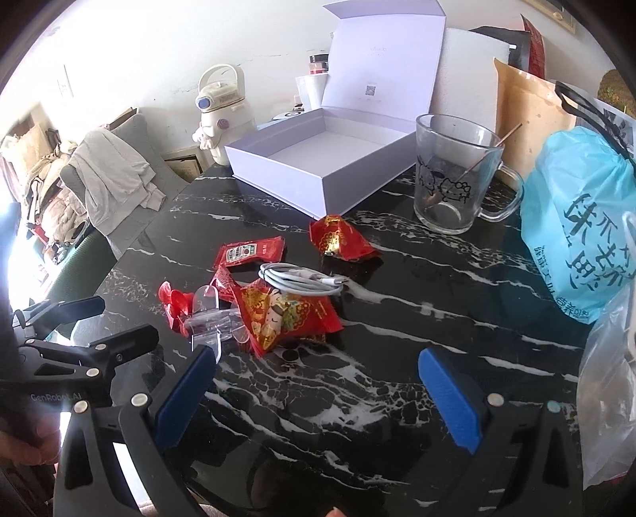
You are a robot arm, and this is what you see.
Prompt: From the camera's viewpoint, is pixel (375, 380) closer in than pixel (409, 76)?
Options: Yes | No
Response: Yes

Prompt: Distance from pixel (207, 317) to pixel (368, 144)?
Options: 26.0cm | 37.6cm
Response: 37.6cm

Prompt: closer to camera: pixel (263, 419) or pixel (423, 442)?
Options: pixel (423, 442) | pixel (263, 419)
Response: pixel (423, 442)

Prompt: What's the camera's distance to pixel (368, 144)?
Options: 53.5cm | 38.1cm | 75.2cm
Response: 38.1cm

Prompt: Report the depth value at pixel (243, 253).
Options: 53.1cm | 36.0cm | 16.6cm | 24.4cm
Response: 24.4cm

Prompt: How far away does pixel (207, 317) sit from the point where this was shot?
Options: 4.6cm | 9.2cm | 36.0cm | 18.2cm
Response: 18.2cm

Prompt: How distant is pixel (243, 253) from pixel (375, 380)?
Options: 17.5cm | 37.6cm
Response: 17.5cm

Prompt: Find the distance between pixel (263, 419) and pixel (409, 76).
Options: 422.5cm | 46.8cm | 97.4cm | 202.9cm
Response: 46.8cm

